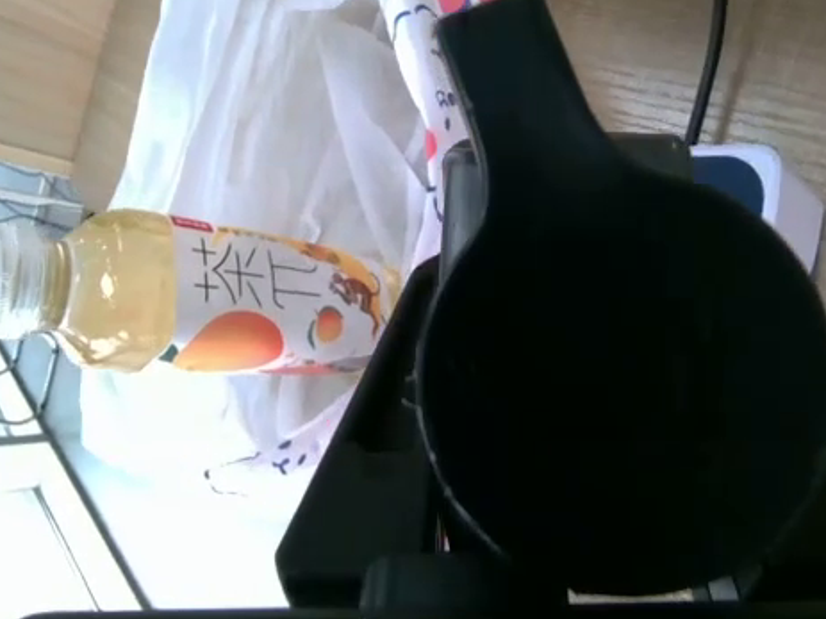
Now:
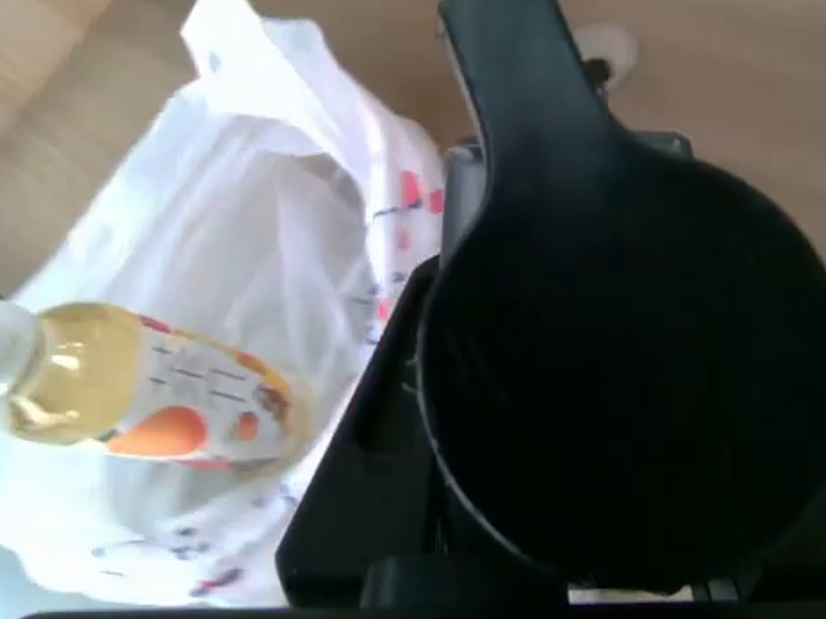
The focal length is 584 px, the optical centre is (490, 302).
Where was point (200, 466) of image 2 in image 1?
[298, 376]
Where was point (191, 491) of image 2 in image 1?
[306, 400]
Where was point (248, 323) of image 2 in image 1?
[325, 215]
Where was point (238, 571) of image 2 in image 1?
hidden
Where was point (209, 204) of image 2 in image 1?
[253, 91]
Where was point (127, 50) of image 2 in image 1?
out of view
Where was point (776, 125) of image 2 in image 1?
out of view
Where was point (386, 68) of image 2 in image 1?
out of view
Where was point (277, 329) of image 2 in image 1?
[349, 214]
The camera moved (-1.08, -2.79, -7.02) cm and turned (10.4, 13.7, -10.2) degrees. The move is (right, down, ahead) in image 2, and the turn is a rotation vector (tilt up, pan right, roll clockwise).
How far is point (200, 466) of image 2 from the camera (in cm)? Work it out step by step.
In image 1: (298, 376)
Lens distortion: small
Corrected for the turn = (298, 376) rotated by (-10.4, -13.7, 10.2) degrees = (93, 448)
Parallax in x = 93 − 200 = -107 px
Pixels from centre = 93 − 490 = -397 px
Depth = (focal length × move right − pixels from centre × move ahead) / parallax = (584 × (-1.08) − (-397) × (-7.02)) / (-107) = (-630.72 − 2786.94) / (-107) = -3417.66 / (-107) = 31.9 cm
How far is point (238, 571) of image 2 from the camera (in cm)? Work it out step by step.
In image 1: hidden, so can't triangulate
Depth ≈ 27.9 cm
